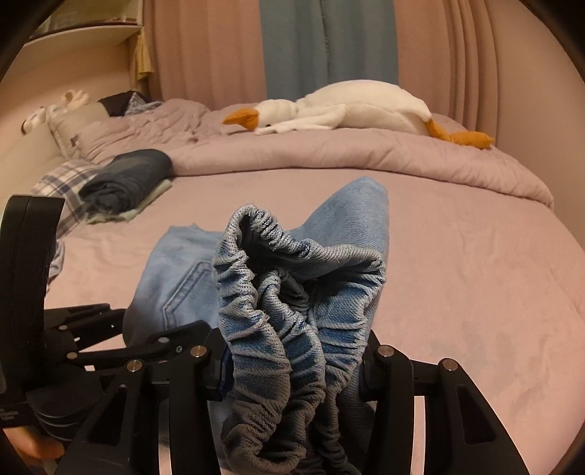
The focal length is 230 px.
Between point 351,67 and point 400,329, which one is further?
point 351,67

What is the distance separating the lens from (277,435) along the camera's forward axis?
2.79 inches

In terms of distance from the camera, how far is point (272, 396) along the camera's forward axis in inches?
2.82

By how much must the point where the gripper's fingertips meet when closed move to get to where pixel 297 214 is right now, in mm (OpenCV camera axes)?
(8, -95, 235)

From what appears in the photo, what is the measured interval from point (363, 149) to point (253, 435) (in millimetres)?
537

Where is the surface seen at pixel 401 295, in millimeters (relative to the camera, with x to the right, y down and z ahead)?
(118, 47, 219)

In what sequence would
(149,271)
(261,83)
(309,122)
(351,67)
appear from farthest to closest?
(261,83)
(351,67)
(309,122)
(149,271)

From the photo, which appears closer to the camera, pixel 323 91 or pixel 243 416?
pixel 243 416

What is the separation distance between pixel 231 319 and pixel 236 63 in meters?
1.493

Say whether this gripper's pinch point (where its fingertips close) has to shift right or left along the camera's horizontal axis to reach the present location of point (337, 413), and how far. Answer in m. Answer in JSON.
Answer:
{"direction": "right", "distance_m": 0.019}

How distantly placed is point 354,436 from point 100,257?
0.477 metres

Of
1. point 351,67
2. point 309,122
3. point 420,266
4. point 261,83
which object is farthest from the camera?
point 261,83

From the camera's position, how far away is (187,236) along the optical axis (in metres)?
0.192

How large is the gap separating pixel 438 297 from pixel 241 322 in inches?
8.82

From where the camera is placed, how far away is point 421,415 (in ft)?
0.383

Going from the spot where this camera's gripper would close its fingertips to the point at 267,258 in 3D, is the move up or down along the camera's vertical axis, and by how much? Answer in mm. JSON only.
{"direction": "up", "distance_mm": 34}

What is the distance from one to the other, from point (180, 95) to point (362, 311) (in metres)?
1.689

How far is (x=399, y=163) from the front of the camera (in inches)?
17.96

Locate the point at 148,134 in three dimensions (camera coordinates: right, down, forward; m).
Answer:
(-0.642, -0.524, 0.764)

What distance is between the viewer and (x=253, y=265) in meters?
0.091

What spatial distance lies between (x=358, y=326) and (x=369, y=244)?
1.59 inches

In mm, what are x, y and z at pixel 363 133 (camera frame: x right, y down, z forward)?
(189, -306, 513)

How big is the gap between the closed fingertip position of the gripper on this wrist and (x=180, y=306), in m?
0.090

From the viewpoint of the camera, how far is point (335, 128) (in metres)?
0.598

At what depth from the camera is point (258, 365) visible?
0.242ft

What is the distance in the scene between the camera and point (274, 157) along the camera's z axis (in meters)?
0.511
